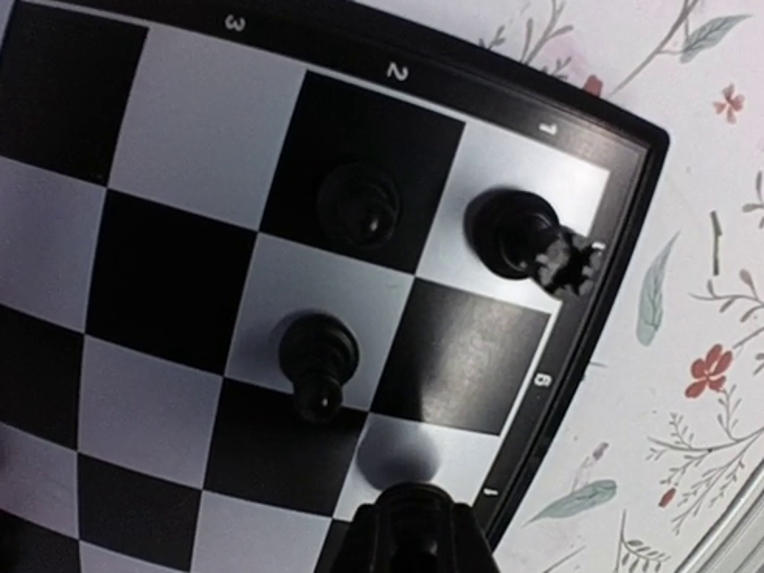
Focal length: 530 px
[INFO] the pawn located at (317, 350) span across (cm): 1.4
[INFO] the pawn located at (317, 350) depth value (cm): 9.6
